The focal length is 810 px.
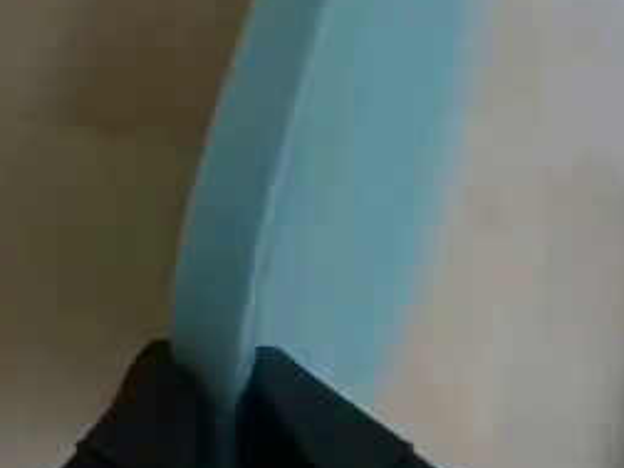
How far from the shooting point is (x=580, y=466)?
409 mm

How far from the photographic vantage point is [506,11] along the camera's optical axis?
0.298 metres

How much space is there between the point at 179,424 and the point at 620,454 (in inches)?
16.23

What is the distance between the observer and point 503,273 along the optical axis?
0.325 metres

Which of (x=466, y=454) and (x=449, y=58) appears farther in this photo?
(x=466, y=454)

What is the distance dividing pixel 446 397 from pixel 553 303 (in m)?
0.078

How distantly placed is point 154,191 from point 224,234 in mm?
102

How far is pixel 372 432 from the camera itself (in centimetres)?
8.0

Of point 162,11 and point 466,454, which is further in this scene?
point 466,454

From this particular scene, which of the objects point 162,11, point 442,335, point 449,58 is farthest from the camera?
point 442,335

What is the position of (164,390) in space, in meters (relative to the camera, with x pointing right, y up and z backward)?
(-0.016, -0.017, -0.086)

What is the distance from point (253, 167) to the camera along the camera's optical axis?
0.094 metres

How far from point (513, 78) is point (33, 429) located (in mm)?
213

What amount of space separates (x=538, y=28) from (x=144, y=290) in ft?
0.636

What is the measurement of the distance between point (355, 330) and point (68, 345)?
0.214 ft

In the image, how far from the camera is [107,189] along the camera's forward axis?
0.590ft

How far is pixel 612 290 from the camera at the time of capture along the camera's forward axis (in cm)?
40.5

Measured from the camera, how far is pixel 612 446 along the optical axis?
437 millimetres

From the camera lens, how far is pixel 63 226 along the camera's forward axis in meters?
0.172

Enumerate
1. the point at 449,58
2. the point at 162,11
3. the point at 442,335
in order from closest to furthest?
the point at 162,11 < the point at 449,58 < the point at 442,335

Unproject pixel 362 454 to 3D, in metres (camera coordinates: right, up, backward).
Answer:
(0.004, -0.020, -0.074)

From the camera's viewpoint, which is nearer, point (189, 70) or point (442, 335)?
point (189, 70)

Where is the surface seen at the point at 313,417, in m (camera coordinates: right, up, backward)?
(0.000, -0.018, -0.082)
